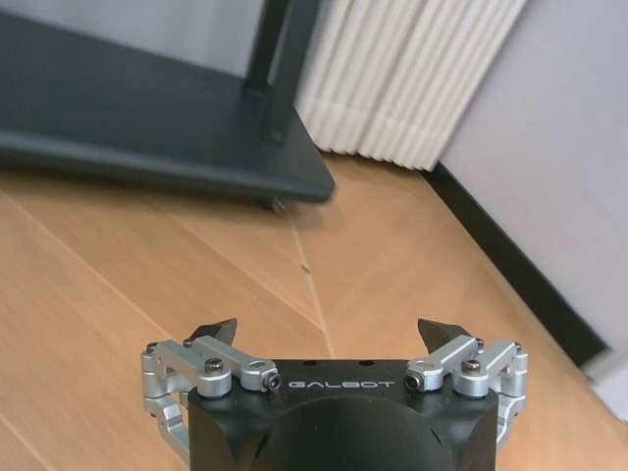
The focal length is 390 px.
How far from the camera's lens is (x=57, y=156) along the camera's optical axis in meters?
0.44

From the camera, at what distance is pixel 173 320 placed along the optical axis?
419mm

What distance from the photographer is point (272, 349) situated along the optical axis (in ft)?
1.43

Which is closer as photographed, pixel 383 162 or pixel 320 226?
pixel 320 226

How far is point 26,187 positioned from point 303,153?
396mm

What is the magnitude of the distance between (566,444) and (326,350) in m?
0.33

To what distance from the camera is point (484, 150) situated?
2.814ft

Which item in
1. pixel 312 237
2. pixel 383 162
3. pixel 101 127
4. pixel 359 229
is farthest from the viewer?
pixel 383 162

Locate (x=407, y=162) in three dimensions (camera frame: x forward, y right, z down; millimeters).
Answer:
(940, 238, -186)

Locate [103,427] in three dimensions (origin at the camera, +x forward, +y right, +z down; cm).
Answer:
(31.6, -17.1, 15.6)

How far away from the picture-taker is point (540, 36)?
29.89 inches

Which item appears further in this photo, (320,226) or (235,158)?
(320,226)

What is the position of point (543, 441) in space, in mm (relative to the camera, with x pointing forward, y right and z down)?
(472, 287, 250)

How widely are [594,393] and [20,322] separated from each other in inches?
29.70

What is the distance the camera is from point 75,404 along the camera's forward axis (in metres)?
0.32

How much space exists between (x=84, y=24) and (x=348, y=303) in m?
0.72

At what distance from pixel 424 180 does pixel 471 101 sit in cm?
21.5

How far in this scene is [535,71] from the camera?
76.1 centimetres

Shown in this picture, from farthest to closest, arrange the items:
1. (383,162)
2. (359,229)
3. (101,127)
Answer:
(383,162) > (359,229) > (101,127)

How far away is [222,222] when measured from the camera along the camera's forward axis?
58.1 cm

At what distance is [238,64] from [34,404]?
2.420 ft

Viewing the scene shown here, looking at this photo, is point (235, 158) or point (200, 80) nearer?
point (235, 158)

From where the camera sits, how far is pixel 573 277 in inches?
25.74
